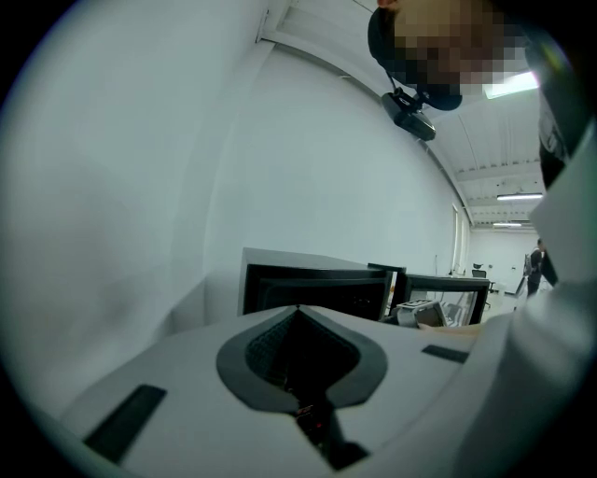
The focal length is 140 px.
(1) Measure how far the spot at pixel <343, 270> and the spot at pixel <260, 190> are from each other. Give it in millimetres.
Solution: 554
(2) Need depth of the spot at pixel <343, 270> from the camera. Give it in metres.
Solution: 0.268
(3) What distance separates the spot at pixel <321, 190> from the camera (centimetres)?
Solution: 77.2
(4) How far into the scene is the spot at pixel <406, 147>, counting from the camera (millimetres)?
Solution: 1139
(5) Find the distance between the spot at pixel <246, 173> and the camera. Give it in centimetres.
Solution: 62.0
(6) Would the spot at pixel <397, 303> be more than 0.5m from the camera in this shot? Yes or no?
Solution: no
